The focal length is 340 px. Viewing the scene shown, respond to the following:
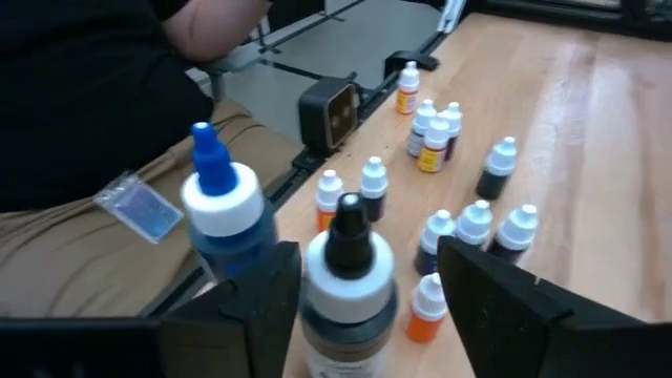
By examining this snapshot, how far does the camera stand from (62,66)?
0.43 meters

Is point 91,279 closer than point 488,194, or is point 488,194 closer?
point 488,194

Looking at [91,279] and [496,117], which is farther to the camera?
[91,279]

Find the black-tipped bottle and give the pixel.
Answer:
(347, 275)

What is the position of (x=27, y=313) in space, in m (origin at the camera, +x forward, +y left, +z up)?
(0.404, 0.369, -0.146)

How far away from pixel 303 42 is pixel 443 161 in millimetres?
2621

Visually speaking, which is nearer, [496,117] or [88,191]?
[496,117]

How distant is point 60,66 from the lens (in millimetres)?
427

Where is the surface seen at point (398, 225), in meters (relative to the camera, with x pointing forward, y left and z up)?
(0.234, -0.042, -0.023)

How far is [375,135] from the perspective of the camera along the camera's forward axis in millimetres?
310

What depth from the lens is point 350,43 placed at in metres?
2.59

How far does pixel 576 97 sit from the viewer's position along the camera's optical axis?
35.7cm

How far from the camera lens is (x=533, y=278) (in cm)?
7.6

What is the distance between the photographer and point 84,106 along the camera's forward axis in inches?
17.70

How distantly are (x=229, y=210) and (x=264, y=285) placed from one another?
5.5 cm

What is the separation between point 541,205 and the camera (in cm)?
24.7

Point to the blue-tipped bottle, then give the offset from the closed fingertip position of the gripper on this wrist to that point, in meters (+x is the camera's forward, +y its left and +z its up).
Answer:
(224, 210), offset (0.011, 0.050, 0.012)

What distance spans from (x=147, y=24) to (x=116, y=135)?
0.607 ft

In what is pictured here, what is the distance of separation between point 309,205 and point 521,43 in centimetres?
40.3
